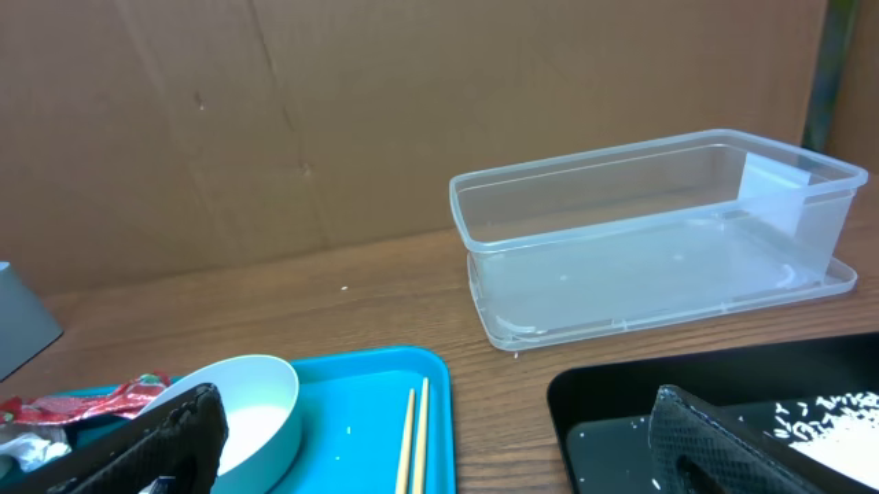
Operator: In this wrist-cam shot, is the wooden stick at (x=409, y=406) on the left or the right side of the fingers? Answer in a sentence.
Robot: Compared with the jaws, the wooden stick at (x=409, y=406) is off to the left.
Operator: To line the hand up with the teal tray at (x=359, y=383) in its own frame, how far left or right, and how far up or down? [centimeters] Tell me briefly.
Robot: Move the gripper 6.5 centimeters left and 18.9 centimeters down.
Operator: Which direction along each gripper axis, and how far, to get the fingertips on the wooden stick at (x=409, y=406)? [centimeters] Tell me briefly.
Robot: It's 2.0 centimeters left, 17.8 centimeters down and 18.1 centimeters forward.
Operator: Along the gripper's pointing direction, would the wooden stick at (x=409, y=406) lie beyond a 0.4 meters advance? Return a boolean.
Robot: false
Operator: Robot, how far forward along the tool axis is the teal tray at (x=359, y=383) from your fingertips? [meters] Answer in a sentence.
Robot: The teal tray at (x=359, y=383) lies ahead of the gripper tips, along the gripper axis, by 0.219 meters.
